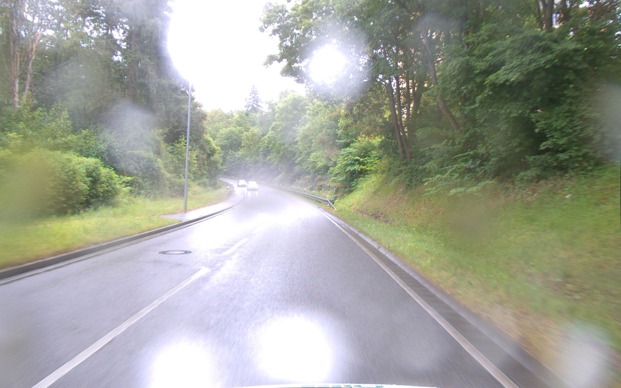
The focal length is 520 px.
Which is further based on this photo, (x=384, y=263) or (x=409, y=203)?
(x=409, y=203)

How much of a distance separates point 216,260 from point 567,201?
363 inches

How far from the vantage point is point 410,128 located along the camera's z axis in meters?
29.9

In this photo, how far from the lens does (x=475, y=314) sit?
6.54 metres

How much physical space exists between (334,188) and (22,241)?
3583cm

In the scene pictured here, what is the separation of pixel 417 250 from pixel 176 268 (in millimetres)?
5106

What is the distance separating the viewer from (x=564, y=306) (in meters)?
6.48

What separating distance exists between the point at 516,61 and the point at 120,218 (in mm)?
14497

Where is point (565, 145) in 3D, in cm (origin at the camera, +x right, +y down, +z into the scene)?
(699, -121, 1462)

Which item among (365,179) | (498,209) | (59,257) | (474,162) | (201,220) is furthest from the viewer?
(365,179)

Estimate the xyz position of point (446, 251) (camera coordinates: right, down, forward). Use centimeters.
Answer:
(270, 120, 1081)

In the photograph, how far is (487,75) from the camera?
16.4 metres

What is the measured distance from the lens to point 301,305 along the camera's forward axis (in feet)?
22.9

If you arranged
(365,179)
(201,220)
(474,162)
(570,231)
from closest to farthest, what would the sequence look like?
(570,231) → (474,162) → (201,220) → (365,179)

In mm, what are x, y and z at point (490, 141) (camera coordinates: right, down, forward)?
(6094, -1641, 18146)

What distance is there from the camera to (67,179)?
71.2ft

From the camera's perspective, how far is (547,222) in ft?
41.9

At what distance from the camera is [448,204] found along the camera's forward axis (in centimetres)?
2149

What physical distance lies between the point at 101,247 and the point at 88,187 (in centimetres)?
1076

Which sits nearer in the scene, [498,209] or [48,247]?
[48,247]

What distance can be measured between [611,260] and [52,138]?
110 feet

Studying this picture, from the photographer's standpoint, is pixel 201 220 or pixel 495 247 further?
pixel 201 220

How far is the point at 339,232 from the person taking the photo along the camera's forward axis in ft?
61.3
